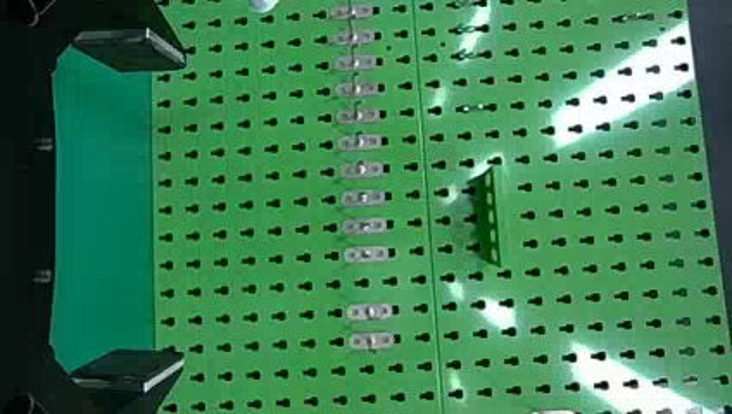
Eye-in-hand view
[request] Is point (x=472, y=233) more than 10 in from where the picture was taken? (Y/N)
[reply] Y
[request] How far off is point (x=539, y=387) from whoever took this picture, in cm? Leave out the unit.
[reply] 64.5
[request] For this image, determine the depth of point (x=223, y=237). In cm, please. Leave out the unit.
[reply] 68.5
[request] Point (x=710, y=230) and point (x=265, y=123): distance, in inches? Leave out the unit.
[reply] 32.2
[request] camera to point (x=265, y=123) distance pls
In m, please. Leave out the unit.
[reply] 0.698
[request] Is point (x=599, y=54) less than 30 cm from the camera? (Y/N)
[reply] N
